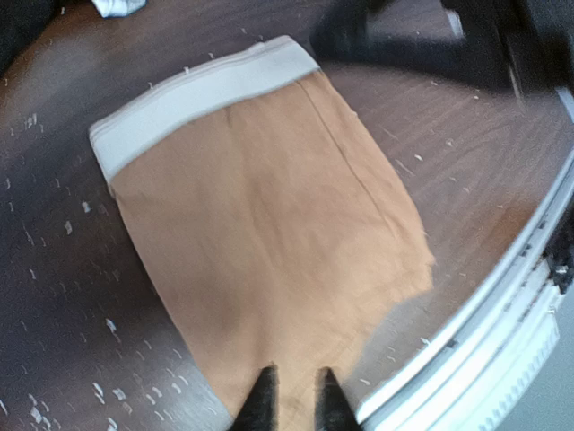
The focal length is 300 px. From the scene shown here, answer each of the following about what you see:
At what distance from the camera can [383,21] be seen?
0.23 m

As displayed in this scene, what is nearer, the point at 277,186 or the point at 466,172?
the point at 277,186

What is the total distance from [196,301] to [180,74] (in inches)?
6.14

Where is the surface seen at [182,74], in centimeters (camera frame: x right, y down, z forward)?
(-8.1, -10.7, 18.7)

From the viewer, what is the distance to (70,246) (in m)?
0.16

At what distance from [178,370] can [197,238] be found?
8.8 centimetres

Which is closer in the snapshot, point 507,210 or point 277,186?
point 277,186

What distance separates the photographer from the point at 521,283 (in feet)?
0.81

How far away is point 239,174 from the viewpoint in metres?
0.19

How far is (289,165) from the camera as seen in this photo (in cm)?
19.9

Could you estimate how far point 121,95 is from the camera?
176 mm

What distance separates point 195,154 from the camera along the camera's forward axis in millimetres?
186

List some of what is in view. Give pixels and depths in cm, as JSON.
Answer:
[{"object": "cloth", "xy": [269, 234], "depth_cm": 19.2}]

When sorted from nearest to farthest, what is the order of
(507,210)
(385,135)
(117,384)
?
(117,384), (385,135), (507,210)

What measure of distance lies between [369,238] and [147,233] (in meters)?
0.15

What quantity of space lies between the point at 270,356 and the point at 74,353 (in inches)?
5.40

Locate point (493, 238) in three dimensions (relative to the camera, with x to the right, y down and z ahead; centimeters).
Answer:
(18.2, 1.3, 23.7)

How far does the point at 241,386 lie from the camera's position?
17.9 cm
